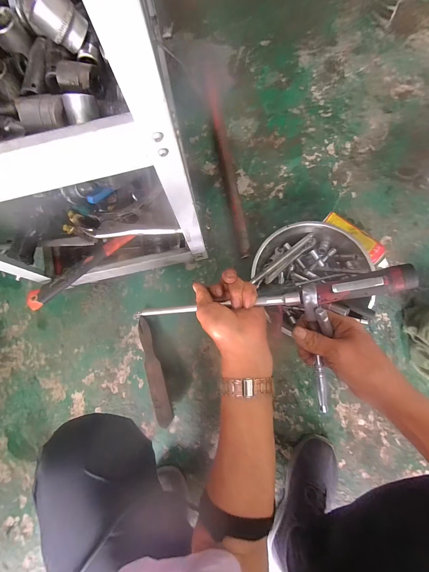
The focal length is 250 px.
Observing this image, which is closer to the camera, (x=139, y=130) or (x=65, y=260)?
(x=139, y=130)

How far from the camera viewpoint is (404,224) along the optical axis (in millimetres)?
662

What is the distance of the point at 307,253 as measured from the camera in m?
0.63

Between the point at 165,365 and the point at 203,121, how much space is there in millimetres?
687

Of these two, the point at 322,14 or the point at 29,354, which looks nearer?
the point at 29,354

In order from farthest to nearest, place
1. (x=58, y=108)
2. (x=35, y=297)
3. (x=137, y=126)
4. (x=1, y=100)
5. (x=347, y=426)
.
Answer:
(x=347, y=426), (x=35, y=297), (x=1, y=100), (x=58, y=108), (x=137, y=126)

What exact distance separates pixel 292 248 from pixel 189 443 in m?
0.53

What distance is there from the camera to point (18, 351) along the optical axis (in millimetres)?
668

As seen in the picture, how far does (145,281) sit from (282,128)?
0.58 meters

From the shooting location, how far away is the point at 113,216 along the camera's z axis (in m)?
0.52

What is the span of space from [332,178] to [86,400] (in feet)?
2.85

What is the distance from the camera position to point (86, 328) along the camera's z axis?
66.8cm

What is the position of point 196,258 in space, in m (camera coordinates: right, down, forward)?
(-0.039, -0.062, 0.569)

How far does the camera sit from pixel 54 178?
0.27 metres

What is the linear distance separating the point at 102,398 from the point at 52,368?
0.505 feet

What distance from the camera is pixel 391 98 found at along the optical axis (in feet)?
2.40

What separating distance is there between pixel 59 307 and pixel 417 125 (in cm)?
107.9

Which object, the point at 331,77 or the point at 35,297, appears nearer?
the point at 35,297

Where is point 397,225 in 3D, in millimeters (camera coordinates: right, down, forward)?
(476, -156, 662)

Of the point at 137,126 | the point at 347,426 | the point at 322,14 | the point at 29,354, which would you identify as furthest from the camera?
the point at 322,14

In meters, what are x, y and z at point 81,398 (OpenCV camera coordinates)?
(-0.332, 0.282, 0.637)

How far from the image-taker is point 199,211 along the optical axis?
27.67 inches

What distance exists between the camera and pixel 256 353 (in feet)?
0.96
